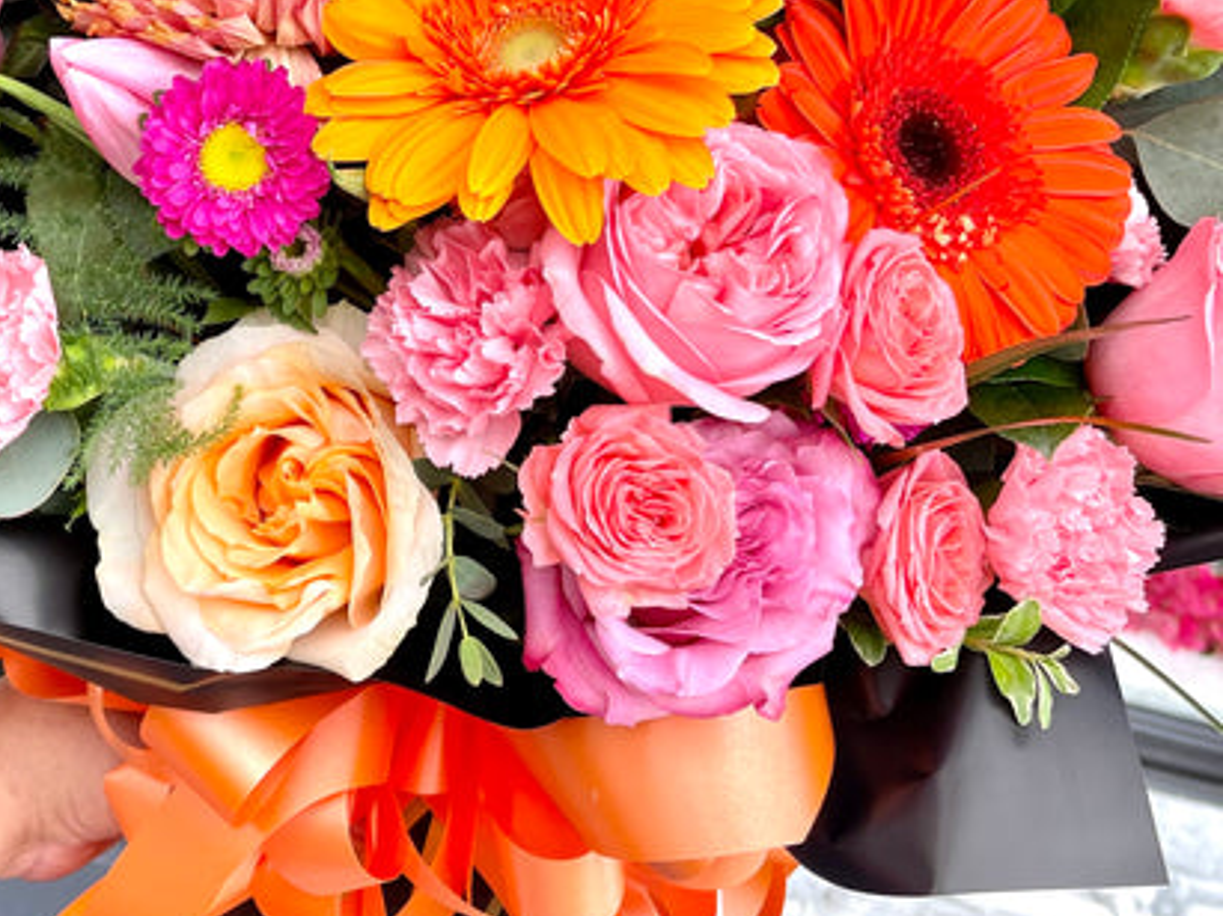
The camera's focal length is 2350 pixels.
1. Camera-to-peach rose @ (275, 510) range in cm? No need to be exact.
The camera is 51 cm from the peach rose @ (275, 510).
2. I want to know how far the orange gerbera daisy @ (543, 34) is from the camera. I need it in cm. No need to be exact.
That's 48 cm.
3. Depth estimate for the point at (245, 837), please. I need it in cm. No need to be exact.
It's 57 cm away.
4. What depth does the camera see the point at (1066, 394) at in cm? No need to be exact.
That's 55 cm.
5. From the camera, how far is the point at (373, 593) in cm? No need to be exact.
Estimated at 52 cm.
